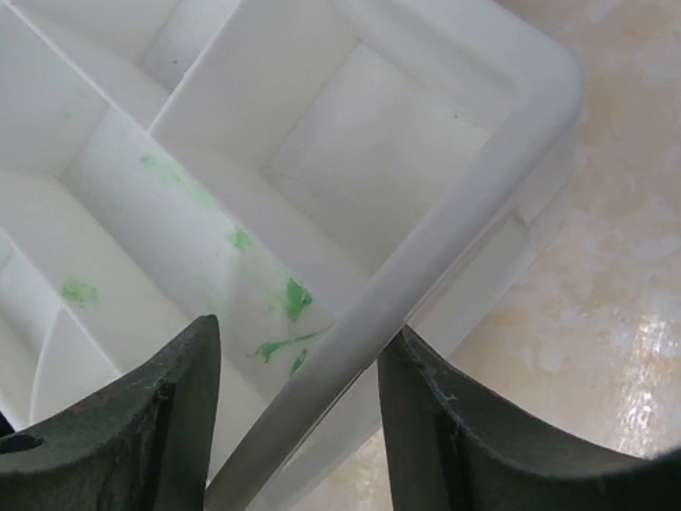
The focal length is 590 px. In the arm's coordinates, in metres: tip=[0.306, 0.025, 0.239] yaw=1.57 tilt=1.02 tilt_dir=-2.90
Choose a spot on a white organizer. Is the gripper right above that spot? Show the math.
White organizer: pixel (244, 88)
Where the gripper would land: (438, 316)
Error right in the picture ≈ -0.033 m
Error up in the picture ≈ 0.077 m
Picture right, in the arm's axes = (cos(yaw), sin(yaw)) = (cos(1.57), sin(1.57)) = (0.001, 1.000)
Picture up, in the arm's axes = (-sin(yaw), cos(yaw)) = (-1.000, 0.001)
Move = error right × picture right + error up × picture up = -0.033 × (0.001, 1.000) + 0.077 × (-1.000, 0.001) = (-0.077, -0.033) m
Target = tip + move = (0.306, 0.025) + (-0.077, -0.033) = (0.229, -0.008) m
Length of the move = √((-0.077)² + (-0.033)²) = 0.084 m
Lined up (within 0.02 m)? 0.084 ≥ 0.02, so no
